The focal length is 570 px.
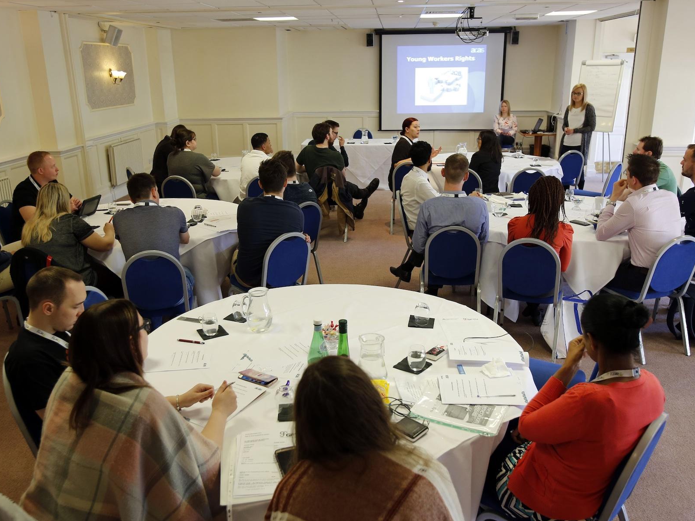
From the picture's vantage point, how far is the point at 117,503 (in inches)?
63.5

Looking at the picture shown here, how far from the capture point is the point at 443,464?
185 cm

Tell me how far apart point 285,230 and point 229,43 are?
8.16m

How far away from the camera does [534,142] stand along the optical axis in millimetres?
11556

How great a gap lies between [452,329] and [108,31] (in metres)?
8.23

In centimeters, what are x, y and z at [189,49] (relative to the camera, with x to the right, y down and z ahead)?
(-302, -404, 1096)

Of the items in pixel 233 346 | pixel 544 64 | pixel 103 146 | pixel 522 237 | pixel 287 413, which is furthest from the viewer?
pixel 544 64

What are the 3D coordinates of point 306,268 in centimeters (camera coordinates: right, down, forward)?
(-30, 6, 421)

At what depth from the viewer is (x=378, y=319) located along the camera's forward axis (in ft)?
9.25

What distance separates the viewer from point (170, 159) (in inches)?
259

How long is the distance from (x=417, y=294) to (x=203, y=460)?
168cm

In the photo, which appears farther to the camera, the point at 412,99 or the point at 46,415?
the point at 412,99

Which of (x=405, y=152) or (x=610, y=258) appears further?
(x=405, y=152)

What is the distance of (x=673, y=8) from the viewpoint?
23.6 ft

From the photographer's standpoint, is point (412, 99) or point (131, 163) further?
point (412, 99)

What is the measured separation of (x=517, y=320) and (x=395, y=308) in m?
2.10

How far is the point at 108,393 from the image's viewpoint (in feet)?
5.34

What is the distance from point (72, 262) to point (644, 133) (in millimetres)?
7269

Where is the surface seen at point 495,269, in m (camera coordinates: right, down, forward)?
(1.13, 0.07, 4.41)

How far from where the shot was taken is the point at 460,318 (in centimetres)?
282

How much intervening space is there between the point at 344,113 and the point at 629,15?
5510mm

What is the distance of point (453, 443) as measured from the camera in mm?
1897

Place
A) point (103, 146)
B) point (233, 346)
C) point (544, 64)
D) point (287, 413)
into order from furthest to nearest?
point (544, 64), point (103, 146), point (233, 346), point (287, 413)
